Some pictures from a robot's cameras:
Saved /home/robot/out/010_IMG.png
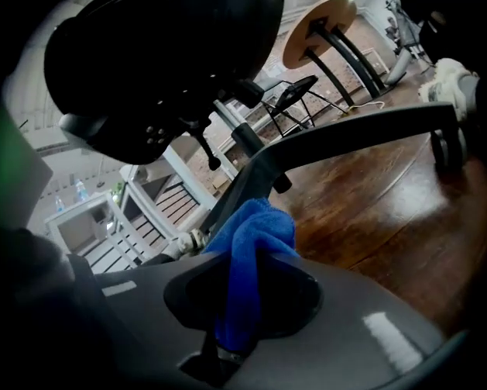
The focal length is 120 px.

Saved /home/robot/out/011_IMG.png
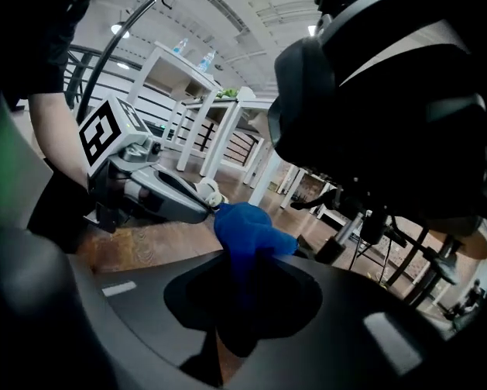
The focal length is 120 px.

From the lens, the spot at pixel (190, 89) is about 69 centimetres away.
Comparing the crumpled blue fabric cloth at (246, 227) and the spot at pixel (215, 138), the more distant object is the spot at pixel (215, 138).
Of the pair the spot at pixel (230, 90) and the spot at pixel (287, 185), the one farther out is the spot at pixel (287, 185).
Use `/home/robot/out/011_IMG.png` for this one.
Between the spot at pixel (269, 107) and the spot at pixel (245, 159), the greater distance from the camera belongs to the spot at pixel (245, 159).
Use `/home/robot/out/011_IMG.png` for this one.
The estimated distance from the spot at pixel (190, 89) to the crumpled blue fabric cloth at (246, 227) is 113 centimetres.
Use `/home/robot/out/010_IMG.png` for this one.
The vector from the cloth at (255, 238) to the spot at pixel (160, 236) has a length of 249 centimetres.
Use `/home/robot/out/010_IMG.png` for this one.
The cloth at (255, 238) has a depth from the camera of 9 centimetres.
